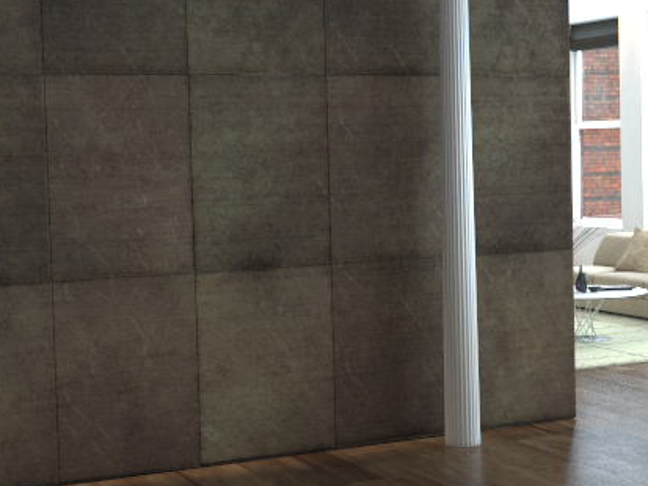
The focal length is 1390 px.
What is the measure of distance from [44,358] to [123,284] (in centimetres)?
52

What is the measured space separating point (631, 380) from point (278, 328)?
310 centimetres

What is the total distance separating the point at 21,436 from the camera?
6.82 meters

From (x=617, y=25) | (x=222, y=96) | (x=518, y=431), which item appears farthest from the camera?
(x=617, y=25)

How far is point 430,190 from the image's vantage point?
7.63 m

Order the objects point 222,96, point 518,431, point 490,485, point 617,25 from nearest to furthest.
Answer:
point 490,485
point 222,96
point 518,431
point 617,25

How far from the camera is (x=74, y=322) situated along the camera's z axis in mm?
6892

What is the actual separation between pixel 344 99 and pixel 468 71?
0.68m

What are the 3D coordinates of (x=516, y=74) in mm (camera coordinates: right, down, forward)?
(1093, -956, 7815)

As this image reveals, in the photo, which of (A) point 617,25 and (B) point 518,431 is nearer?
(B) point 518,431

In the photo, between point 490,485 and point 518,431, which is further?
point 518,431

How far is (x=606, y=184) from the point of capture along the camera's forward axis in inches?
620

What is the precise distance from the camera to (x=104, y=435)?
698cm

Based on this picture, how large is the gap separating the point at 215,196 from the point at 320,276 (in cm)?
72

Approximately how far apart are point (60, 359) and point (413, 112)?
7.51 ft

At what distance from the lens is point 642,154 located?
14537 millimetres

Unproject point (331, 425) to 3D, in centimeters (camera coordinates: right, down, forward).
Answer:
(5, 98, 747)

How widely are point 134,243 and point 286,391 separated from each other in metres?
1.13

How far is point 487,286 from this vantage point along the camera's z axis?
781 cm

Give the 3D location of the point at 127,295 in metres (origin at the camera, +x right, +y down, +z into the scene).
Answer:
(-0.97, 0.26, 6.99)

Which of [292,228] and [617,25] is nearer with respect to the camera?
[292,228]

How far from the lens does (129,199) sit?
6966mm

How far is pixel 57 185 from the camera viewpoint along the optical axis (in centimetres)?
682
